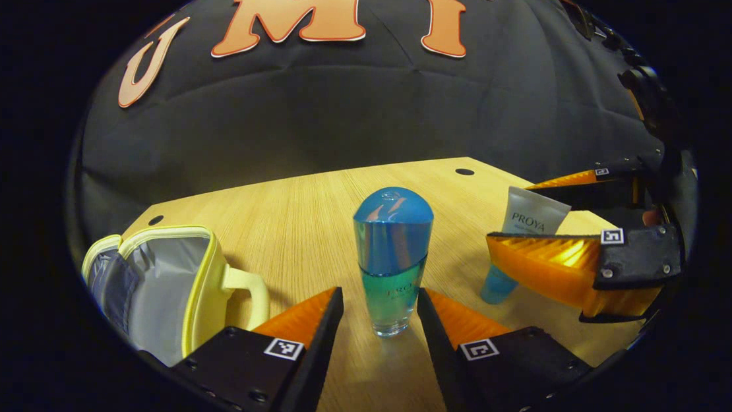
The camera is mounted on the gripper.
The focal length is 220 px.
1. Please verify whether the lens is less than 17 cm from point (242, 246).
Nope
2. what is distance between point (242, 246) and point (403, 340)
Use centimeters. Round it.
Around 29 cm
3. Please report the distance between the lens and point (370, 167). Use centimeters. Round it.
Around 60 cm
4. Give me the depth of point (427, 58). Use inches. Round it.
Around 18 in
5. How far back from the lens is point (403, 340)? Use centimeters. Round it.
Around 16 cm
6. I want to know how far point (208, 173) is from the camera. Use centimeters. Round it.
Around 47 cm
